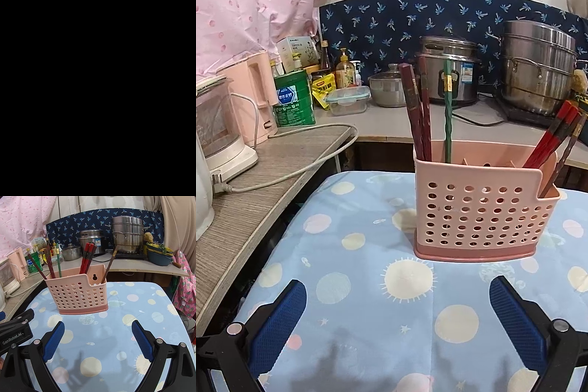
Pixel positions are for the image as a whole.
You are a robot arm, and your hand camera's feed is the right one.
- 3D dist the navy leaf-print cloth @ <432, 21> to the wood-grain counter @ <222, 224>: 106.4 centimetres
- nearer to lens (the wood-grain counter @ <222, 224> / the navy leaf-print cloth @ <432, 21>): the wood-grain counter
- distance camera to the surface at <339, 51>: 97.9 centimetres
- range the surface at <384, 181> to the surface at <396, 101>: 43.0 centimetres
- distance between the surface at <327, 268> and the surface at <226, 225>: 17.6 centimetres
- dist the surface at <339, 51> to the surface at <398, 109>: 58.7 centimetres
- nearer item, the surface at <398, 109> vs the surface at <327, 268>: the surface at <327, 268>
